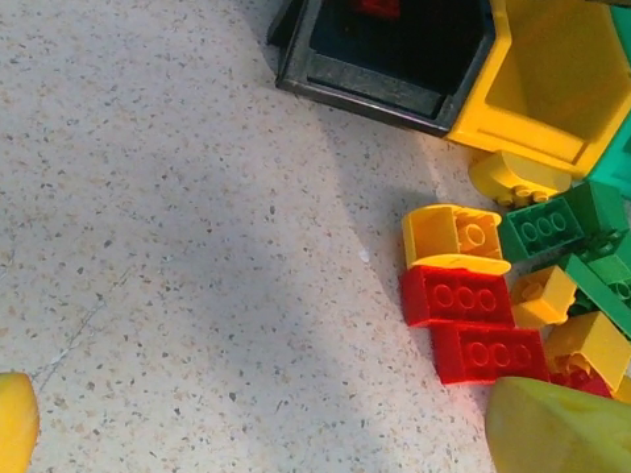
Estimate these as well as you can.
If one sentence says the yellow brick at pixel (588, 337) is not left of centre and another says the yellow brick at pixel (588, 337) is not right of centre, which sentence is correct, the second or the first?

the first

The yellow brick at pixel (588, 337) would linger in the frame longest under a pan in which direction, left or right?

right

